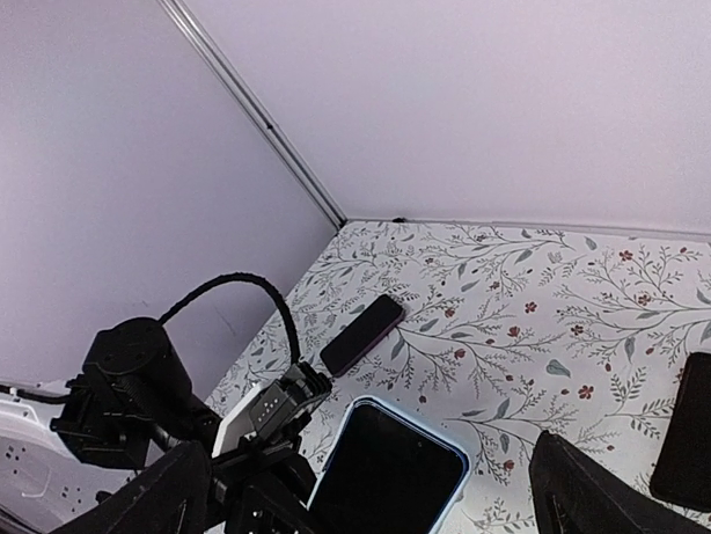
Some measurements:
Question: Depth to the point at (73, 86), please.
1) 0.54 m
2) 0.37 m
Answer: 1

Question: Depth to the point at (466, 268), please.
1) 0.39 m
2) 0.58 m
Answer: 2

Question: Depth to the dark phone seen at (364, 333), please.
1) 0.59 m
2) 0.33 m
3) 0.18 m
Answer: 1

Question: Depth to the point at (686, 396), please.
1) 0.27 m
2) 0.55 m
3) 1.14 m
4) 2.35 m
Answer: 1

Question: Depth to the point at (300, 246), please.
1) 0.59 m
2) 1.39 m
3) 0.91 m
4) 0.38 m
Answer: 3

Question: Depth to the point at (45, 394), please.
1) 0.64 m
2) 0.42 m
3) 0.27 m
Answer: 3

